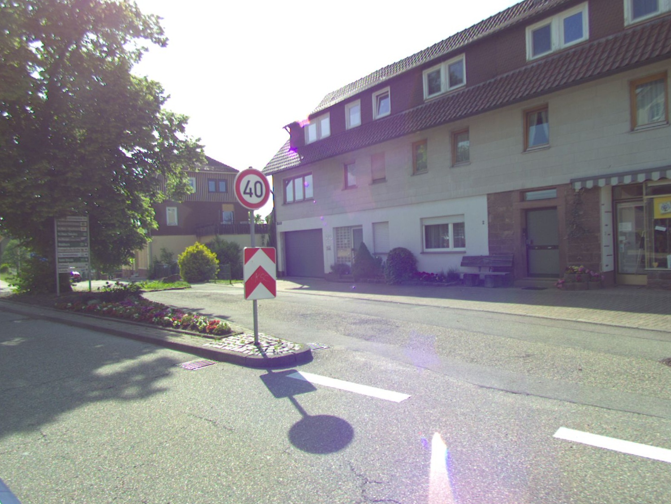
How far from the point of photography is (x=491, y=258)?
14.2m

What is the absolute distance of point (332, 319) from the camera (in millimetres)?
9850

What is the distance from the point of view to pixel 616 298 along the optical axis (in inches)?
402

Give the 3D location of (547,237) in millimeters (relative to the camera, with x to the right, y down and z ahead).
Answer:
(6300, -422, 13271)

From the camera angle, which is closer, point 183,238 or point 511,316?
point 511,316

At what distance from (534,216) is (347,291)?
6.73 m

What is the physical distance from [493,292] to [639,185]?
4.62 m

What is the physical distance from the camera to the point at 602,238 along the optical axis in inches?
467

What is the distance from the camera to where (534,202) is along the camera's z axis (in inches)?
523

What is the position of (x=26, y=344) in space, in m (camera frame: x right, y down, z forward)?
(-5.69, 1.66, 8.22)

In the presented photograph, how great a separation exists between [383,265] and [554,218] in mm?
7005

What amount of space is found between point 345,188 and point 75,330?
507 inches

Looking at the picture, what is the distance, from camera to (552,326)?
7.87m

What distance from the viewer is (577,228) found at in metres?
12.3

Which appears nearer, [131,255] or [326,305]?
[326,305]

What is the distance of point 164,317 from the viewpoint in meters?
9.18

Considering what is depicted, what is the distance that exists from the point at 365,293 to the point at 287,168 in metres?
9.96

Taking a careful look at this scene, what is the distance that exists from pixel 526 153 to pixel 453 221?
331 centimetres

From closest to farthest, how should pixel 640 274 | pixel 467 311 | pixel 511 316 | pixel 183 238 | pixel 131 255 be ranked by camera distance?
pixel 511 316
pixel 467 311
pixel 640 274
pixel 131 255
pixel 183 238

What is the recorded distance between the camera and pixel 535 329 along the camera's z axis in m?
7.73

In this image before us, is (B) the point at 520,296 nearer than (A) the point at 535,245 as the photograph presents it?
Yes

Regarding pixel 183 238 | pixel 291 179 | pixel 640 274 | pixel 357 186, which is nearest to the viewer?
pixel 640 274

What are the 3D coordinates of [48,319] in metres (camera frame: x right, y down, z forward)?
(-7.04, 1.61, 10.95)
